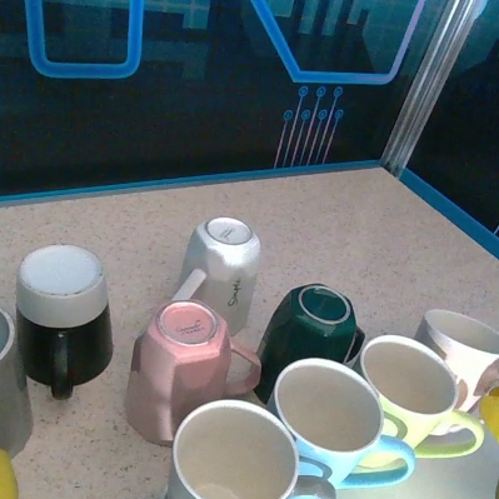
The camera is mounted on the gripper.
If the gripper visits the pink mug seen at (185, 349) and then comes home, is the outward part of the trip rightward as seen from the wrist camera? Answer: No
Which side of the blue mug seen at (329, 409) is the inner side, facing the dark mug seen at (63, 297), in the image, left or right? Answer: Left
If the dark mug seen at (63, 297) were moved across to the opposite side of the gripper, which way would it go in the image, right or left? Answer: Right
Suppose a robot labels objects in order along a horizontal pass, and the pale mug seen at (413, 382) gets a later label than the pink mug seen at (185, 349). Did it start at the left or right? Answer: Left
If this photo were rotated a full 360 degrees, would the pale mug seen at (413, 382) end up to the left or right of the blue mug seen at (329, 409)? Answer: Right
